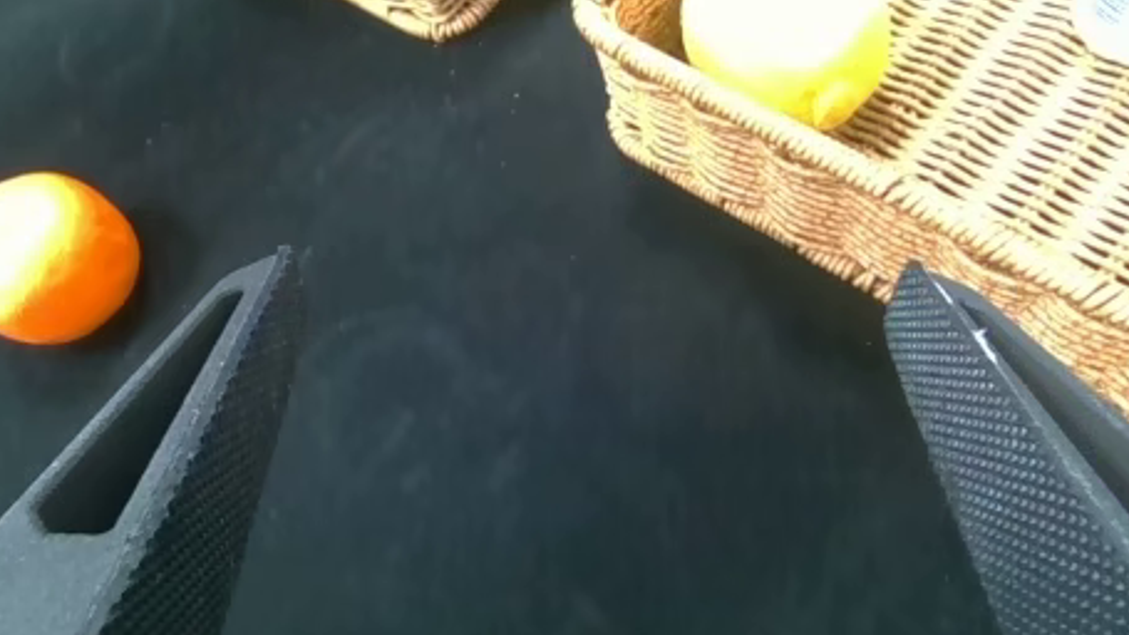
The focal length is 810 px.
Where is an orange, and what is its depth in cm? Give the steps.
Location: (40, 249)
Opposite edges: (5, 333), (81, 182)
Span in the image = sqrt((81 - 5)**2 + (333 - 182)**2) = 169 px
Physical span ~ 7.1 cm
Depth = focal length * physical span / span in the image = 810 * 7.1 / 169 = 34.0 cm
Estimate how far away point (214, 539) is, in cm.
9.0
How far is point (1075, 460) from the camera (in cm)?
8.4
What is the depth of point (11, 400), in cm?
36.5
